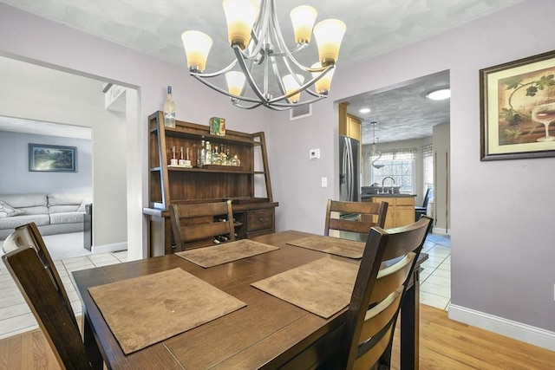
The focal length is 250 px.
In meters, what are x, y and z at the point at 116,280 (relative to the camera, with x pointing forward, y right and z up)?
(0.99, -0.63, -0.37)

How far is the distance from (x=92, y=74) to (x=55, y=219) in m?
4.99

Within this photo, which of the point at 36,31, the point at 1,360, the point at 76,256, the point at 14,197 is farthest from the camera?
the point at 14,197

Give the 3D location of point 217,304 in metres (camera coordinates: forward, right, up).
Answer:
(0.79, -0.19, -0.37)

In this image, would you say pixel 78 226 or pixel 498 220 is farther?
pixel 78 226

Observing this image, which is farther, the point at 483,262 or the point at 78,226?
the point at 78,226

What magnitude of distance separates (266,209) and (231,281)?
1.91 metres

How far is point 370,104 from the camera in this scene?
4016mm

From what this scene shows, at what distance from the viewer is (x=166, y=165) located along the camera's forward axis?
2.35m

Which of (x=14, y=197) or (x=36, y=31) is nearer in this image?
(x=36, y=31)

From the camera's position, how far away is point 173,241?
86.5 inches

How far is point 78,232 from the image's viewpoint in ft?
19.3

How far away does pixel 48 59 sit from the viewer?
1.97 metres

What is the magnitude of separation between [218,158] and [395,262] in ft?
7.13

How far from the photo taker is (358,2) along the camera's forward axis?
176 centimetres

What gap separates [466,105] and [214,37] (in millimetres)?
2165

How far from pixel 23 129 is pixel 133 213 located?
17.5 ft

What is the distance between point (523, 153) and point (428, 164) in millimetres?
5789

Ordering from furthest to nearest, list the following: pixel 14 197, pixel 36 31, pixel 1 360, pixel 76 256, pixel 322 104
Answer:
pixel 14 197 → pixel 76 256 → pixel 322 104 → pixel 36 31 → pixel 1 360

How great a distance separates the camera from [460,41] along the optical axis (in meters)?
2.05

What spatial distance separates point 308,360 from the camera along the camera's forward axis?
670 mm

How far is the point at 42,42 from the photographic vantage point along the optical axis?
195 centimetres

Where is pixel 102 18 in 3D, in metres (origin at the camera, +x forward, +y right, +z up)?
(1.94, -1.34, 1.27)
